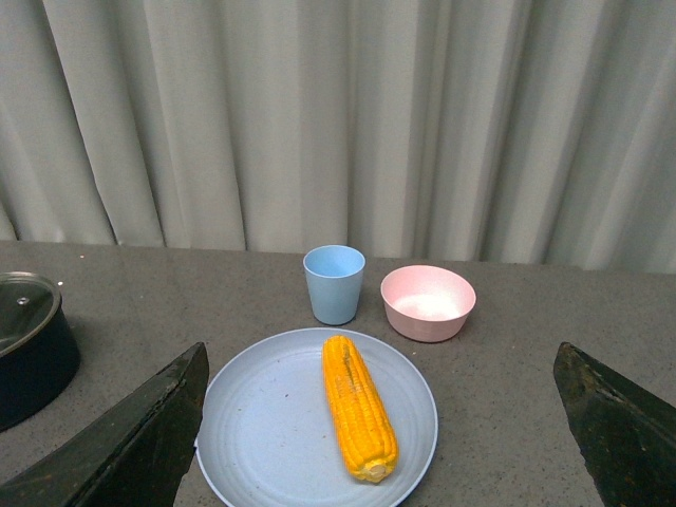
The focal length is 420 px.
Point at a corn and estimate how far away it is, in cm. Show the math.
Location: (359, 407)
Edge pixels: (331, 417), (382, 401)
Apparent size = sqrt((382 - 331)^2 + (417 - 401)^2) = 53 px
Actual size: about 4.8 cm
Distance from the camera = focal length * actual size / apparent size = 420 * 4.8 / 53 = 38.0 cm
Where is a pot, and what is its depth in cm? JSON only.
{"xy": [31, 359], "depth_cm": 40.7}
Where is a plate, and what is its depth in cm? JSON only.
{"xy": [264, 432], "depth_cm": 40.6}
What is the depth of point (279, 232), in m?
0.708
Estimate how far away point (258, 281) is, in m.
0.644
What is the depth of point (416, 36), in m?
0.539
